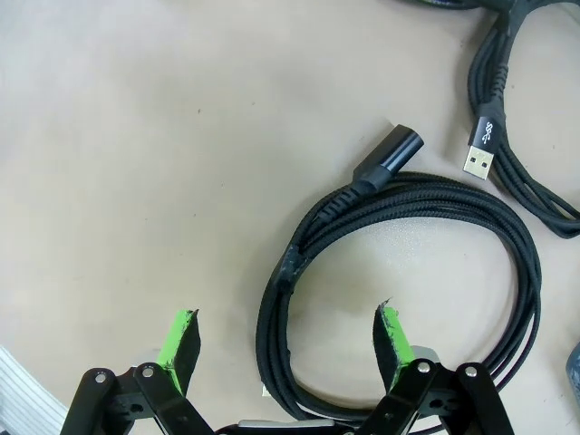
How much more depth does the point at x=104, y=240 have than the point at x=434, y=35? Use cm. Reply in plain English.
Estimated 2.7 centimeters.
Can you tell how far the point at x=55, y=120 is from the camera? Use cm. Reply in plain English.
It's about 14.3 centimeters away.
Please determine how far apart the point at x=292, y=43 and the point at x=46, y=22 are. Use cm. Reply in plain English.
About 15.0 centimeters.
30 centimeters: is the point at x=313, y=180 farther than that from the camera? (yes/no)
No.
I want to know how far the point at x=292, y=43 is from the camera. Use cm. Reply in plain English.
Roughly 13.6 centimeters from the viewpoint.
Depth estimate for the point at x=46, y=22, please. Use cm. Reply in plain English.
Somewhere near 12.8 centimeters.
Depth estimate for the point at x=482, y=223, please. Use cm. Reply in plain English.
Maybe 14.7 centimeters.
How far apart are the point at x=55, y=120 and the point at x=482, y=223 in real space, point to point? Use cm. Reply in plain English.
Around 23.5 centimeters.
